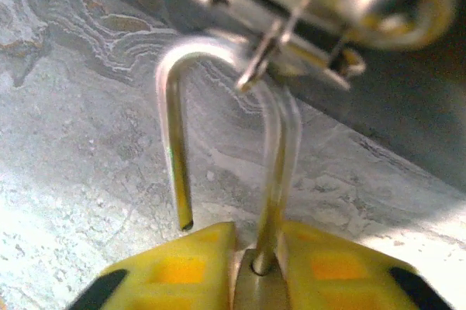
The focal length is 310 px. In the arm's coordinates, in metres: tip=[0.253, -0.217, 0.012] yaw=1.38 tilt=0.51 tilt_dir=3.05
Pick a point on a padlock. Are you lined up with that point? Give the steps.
Padlock: at (259, 291)
Spot straight below the gripper: (256, 238)
Error right in the picture: about 0.001 m
Error up in the picture: about -0.015 m
Picture right, in the arm's axes = (cos(yaw), sin(yaw)) = (cos(1.38), sin(1.38)) = (0.190, 0.982)
Picture up, in the arm's axes = (-sin(yaw), cos(yaw)) = (-0.982, 0.190)
Move = error right * picture right + error up * picture up = 0.001 * (0.190, 0.982) + (-0.015) * (-0.982, 0.190) = (0.015, -0.002) m
Goal = tip + move = (0.253, -0.217) + (0.015, -0.002) = (0.268, -0.219) m
Distance to move = sqrt(0.015^2 + (-0.002)^2) = 0.015 m
Lined up (within 0.02 m)? 0.015 < 0.02, so yes
